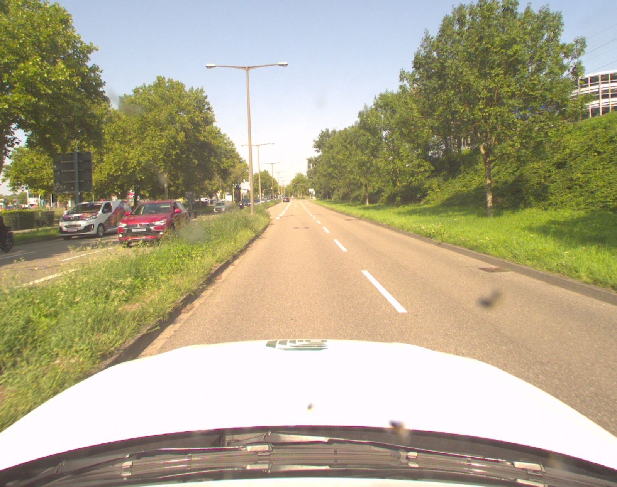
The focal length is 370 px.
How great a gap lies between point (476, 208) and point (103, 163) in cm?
3861

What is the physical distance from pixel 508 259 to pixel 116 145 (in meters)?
38.8

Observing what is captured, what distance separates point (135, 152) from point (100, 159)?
21.1 ft

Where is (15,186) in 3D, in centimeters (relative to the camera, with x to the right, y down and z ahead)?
(-3003, -574, 3644)

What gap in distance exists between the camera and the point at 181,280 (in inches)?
232

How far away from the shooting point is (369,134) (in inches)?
1165

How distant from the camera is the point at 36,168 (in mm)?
36310

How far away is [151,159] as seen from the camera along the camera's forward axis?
35.3 m

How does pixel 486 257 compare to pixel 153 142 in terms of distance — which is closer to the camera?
pixel 486 257

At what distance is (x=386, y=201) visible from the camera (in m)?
44.7

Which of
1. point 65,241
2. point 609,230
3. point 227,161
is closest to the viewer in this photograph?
point 609,230

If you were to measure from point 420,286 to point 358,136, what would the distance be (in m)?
26.4

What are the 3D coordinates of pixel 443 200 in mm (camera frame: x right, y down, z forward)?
(10204, -3308, 28878)

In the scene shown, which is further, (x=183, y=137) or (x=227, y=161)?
(x=227, y=161)

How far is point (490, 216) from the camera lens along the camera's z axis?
1735 cm

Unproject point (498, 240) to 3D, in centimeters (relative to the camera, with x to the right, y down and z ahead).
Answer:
(477, -11, 978)

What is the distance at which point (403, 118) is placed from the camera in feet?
55.7

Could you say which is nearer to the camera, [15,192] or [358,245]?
[358,245]

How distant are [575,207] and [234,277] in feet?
47.8

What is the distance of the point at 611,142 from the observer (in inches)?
760

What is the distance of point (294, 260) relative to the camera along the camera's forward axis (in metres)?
9.37

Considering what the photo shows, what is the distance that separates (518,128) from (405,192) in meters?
23.7

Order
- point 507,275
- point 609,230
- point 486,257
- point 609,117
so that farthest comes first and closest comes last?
point 609,117 > point 609,230 > point 486,257 > point 507,275
